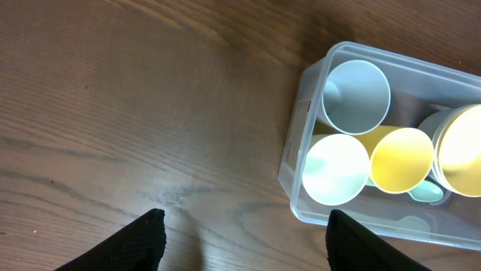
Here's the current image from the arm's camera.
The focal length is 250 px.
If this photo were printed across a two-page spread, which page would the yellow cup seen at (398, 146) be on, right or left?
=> Right.
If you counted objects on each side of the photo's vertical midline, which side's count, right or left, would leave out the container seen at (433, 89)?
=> Left.
